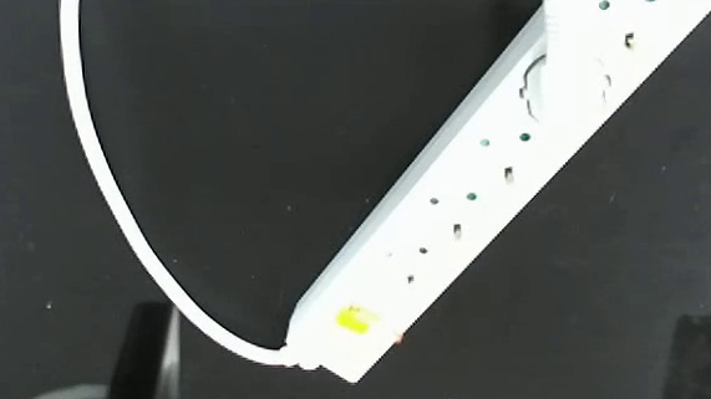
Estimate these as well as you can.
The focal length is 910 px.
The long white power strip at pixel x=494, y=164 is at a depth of 46.6cm.
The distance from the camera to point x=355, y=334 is 51.4cm.
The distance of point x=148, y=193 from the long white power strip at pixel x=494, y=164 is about 20.1cm.
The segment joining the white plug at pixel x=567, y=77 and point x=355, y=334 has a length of 18.4cm.
